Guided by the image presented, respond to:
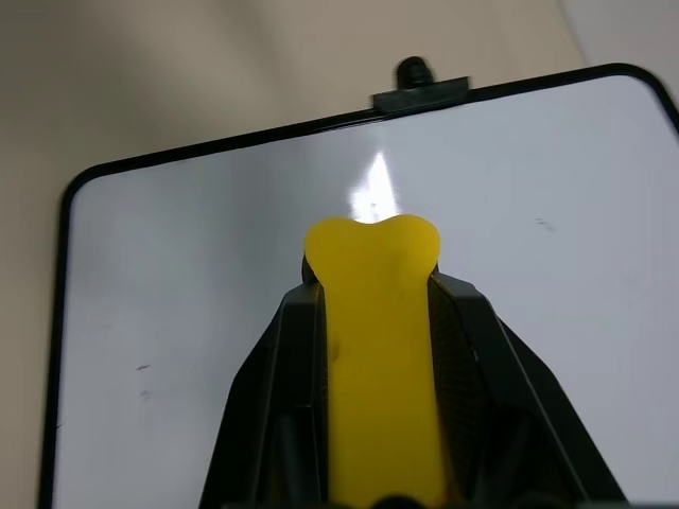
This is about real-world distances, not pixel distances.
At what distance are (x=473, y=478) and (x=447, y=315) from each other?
28 millimetres

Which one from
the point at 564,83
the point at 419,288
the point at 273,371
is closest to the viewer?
the point at 273,371

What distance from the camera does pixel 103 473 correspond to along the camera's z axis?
0.110 metres

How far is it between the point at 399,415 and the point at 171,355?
73 mm

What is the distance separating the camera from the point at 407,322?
8.9cm

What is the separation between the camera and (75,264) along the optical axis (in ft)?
0.416

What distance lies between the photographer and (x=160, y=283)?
0.128 metres

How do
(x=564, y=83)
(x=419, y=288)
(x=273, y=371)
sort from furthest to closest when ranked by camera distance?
(x=564, y=83) > (x=419, y=288) > (x=273, y=371)

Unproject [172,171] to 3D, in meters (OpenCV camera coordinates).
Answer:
(-0.052, -0.027, 0.135)

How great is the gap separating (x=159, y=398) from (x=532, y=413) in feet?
0.325

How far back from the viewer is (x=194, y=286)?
12.7cm

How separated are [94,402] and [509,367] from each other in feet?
0.359

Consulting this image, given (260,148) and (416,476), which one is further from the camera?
(260,148)

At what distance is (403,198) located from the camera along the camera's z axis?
12.4 cm

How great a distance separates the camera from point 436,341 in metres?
0.084

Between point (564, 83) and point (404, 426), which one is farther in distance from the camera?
point (564, 83)

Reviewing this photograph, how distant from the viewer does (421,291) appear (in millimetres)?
94

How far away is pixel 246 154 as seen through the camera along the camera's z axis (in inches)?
5.28

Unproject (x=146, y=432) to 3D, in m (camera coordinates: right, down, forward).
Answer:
(-0.052, 0.050, 0.115)

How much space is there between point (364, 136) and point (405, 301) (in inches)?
2.44

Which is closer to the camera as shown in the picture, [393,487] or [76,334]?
[393,487]

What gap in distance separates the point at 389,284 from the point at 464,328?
0.083ft

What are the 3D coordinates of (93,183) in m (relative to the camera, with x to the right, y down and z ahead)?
(-0.078, -0.023, 0.136)
